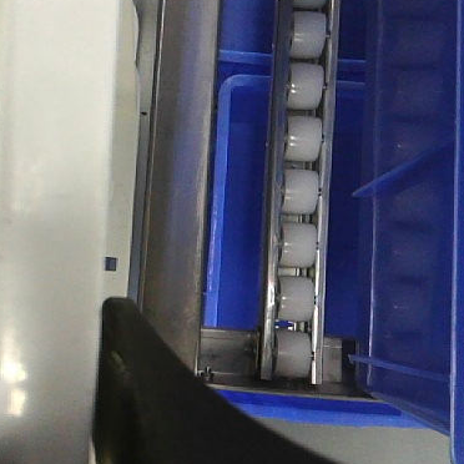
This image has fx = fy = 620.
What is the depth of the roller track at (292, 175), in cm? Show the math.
True size ≈ 3.9 cm
Endpoints: (269, 175), (330, 177)
Size in the image = √((330 − 269)² + (177 − 175)²) = 61 px
Depth = focal length × true size / size in the image = 620 × 3.9 / 61 = 39.6 cm
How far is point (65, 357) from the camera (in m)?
0.095
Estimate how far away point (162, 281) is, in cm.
34.7
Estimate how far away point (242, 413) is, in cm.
8.3
